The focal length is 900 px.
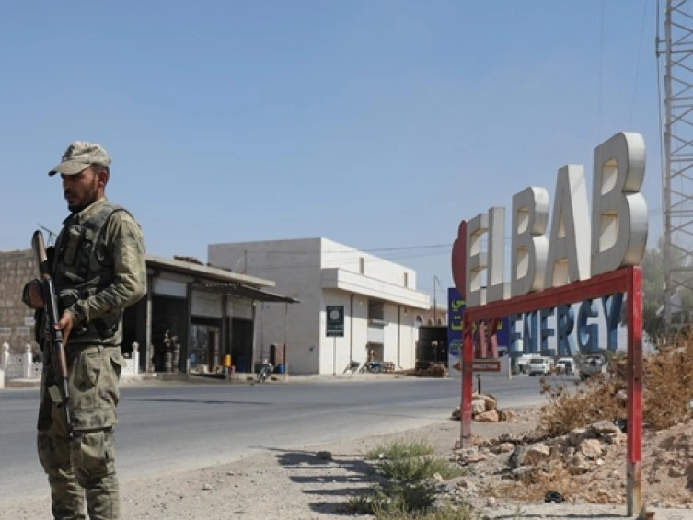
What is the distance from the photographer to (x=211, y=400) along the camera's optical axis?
72.7ft

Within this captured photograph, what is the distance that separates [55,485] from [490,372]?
7508 millimetres

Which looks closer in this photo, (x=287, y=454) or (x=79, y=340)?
(x=79, y=340)

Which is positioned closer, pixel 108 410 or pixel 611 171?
pixel 108 410

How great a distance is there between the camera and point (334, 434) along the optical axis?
42.8ft

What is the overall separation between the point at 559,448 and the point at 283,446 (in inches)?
163

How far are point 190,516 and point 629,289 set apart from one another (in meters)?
3.42

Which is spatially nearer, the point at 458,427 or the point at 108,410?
the point at 108,410

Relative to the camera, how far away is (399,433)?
12886 millimetres

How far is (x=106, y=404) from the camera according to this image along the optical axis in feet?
13.4

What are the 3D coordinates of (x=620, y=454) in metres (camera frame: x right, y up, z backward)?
(2.31, -1.65, -7.82)

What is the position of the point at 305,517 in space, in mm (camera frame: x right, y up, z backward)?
(-273, -1701, -5906)

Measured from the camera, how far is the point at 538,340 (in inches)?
327

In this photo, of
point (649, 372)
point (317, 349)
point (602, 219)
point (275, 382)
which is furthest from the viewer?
point (317, 349)

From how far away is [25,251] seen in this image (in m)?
41.5

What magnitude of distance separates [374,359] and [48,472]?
58229mm

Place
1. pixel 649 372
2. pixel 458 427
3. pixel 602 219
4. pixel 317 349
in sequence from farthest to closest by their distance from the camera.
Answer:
pixel 317 349 > pixel 458 427 > pixel 649 372 > pixel 602 219

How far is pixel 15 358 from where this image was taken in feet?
114

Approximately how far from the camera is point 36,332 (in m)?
4.28

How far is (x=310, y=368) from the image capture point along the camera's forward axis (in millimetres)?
54223

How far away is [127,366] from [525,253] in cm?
2910

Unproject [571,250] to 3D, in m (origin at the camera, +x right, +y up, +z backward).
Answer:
(1.81, 0.07, -7.51)

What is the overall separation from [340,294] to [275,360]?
30.7 ft
